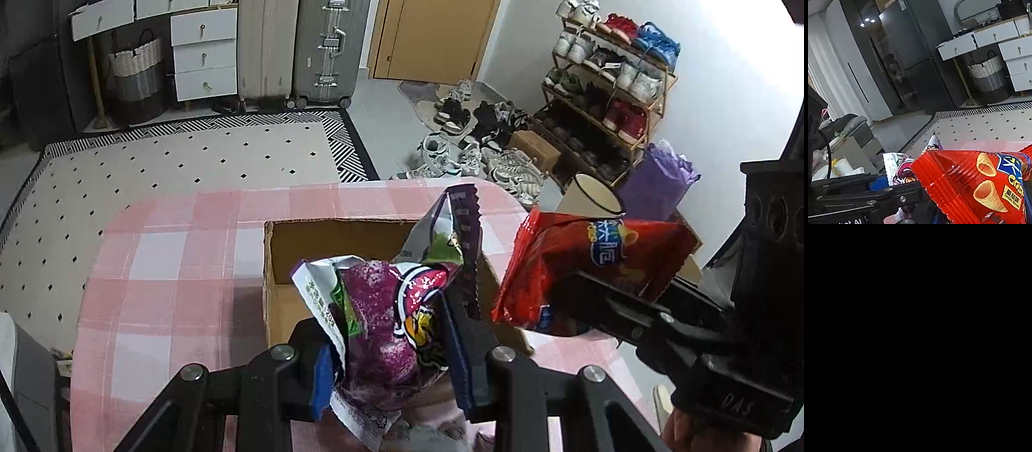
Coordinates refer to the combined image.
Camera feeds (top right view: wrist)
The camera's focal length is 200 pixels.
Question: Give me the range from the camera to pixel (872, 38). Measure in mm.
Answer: 2816 mm.

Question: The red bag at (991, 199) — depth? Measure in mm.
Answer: 72 mm or so.

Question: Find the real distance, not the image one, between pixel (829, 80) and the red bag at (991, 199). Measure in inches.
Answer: approx 157.3 in

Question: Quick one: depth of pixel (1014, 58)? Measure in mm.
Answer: The camera is 1619 mm from pixel (1014, 58).

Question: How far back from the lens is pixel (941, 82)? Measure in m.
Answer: I'd estimate 2.298 m.

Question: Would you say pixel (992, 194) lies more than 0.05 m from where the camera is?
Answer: Yes

